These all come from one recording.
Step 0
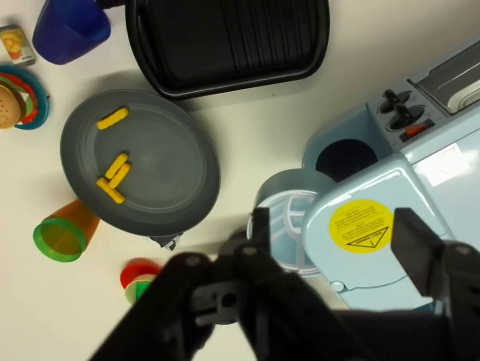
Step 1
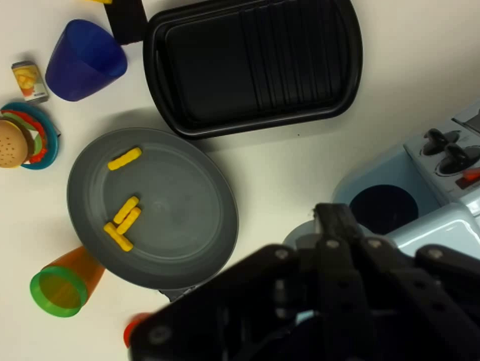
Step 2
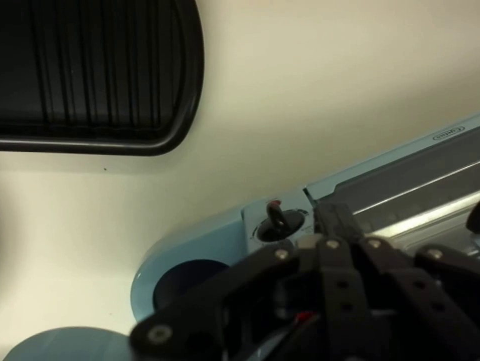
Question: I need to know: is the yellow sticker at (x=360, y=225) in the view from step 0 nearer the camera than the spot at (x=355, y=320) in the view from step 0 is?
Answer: no

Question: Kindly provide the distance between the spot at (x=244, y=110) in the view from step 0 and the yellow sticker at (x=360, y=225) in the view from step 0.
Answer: 10.8 inches

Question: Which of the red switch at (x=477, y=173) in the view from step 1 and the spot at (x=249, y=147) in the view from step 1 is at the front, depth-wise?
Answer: the red switch at (x=477, y=173) in the view from step 1

